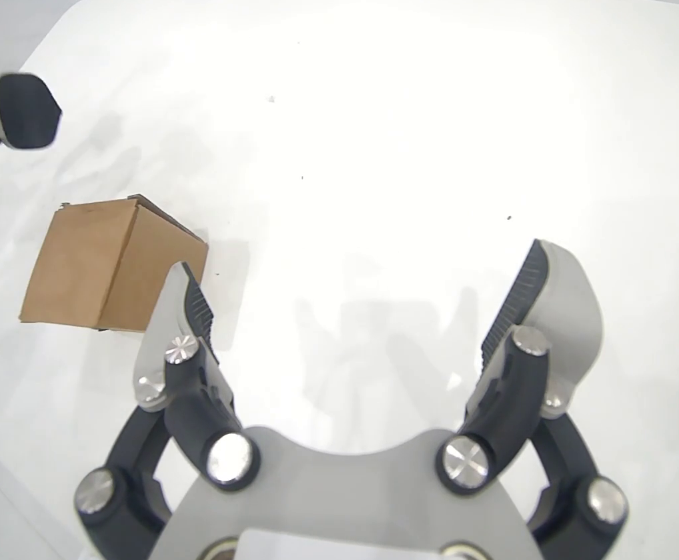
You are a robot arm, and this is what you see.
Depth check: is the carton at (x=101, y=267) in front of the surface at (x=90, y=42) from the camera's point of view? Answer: yes
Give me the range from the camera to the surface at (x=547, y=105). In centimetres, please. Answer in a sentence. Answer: Measured from the camera, the surface at (x=547, y=105) is 24.1 cm away.
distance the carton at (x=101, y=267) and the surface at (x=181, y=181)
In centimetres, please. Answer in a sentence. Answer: The actual distance between the carton at (x=101, y=267) and the surface at (x=181, y=181) is close to 15.3 cm.
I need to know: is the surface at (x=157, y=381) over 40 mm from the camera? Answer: yes
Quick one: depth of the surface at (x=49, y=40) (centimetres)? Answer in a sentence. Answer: Looking through the camera, the surface at (x=49, y=40) is about 47.2 cm away.
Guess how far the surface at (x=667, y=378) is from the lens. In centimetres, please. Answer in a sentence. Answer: Relative to the camera, the surface at (x=667, y=378) sits at a depth of 18.5 cm.
